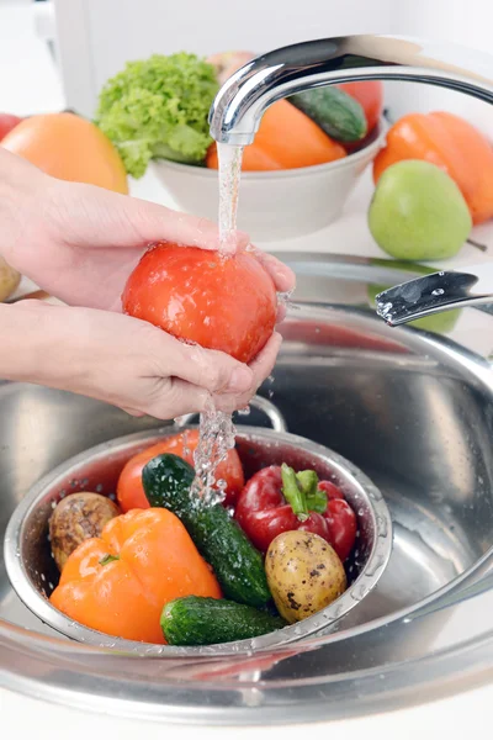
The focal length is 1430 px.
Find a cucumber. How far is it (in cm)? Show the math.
Location: (208, 530)
Edge pixels: (152, 460), (266, 603)
Size in pixels = √((266 − 152)² + (603 − 460)²) = 183 px
Actual size ≈ 11.9 cm
Depth = focal length × actual size ÷ size in pixels = 1430 × 11.9 ÷ 183 = 93.0 cm
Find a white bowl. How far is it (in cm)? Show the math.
Location: (274, 191)
Edge pixels: (173, 199), (355, 184)
Size in pixels = √((355 − 173)² + (199 − 184)²) = 183 px
Actual size ≈ 14.8 cm
Depth = focal length × actual size ÷ size in pixels = 1430 × 14.8 ÷ 183 = 115.7 cm
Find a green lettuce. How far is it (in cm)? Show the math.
Location: (159, 110)
Edge pixels: (116, 147), (211, 65)
Size in pixels = √((211 − 116)² + (147 − 65)²) = 125 px
Actual size ≈ 10.2 cm
Depth = focal length × actual size ÷ size in pixels = 1430 × 10.2 ÷ 125 = 116.7 cm
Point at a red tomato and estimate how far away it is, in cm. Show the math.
Location: (205, 297)
Edge pixels: (131, 275), (275, 320)
Size in pixels = √((275 − 131)² + (320 − 275)²) = 151 px
Actual size ≈ 9.1 cm
Depth = focal length × actual size ÷ size in pixels = 1430 × 9.1 ÷ 151 = 86.2 cm
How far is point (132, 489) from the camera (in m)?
0.983
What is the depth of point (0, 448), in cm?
103.8
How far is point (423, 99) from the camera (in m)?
1.386
